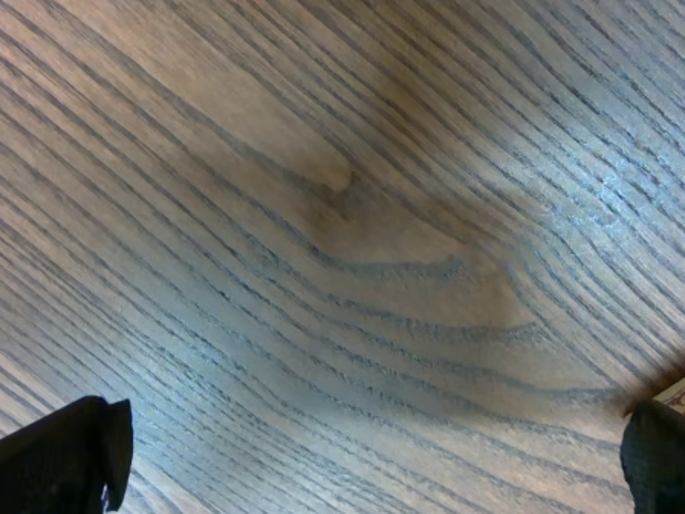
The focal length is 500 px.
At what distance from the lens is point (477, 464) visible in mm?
154

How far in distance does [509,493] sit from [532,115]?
11.5 centimetres

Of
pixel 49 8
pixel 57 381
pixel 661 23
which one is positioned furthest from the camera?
pixel 57 381

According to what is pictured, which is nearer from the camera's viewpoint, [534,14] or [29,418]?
[534,14]

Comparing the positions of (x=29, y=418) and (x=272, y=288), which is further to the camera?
(x=29, y=418)

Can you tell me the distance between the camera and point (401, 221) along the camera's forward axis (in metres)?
0.138

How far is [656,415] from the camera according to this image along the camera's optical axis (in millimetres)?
83

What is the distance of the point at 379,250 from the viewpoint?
0.141 m

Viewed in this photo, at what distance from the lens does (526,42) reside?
123 mm

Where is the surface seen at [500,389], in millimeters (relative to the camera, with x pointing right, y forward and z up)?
(47, 147, -39)

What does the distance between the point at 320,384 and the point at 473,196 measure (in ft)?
0.240

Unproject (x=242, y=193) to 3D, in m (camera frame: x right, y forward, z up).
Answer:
(-0.028, 0.143, 0.018)

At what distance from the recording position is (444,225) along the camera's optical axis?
0.450 feet

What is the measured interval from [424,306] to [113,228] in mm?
96

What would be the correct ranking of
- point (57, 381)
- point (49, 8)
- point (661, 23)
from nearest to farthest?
point (661, 23) → point (49, 8) → point (57, 381)

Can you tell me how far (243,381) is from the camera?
6.21 inches

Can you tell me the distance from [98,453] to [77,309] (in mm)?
83

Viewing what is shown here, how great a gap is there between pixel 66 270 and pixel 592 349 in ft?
0.526

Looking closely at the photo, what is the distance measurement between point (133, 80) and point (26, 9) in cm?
3.5

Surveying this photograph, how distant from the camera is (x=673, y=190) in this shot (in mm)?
127

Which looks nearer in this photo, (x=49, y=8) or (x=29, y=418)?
(x=49, y=8)

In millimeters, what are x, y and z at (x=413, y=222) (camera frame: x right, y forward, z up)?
(20, 138, 10)

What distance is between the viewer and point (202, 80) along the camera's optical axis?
137 millimetres
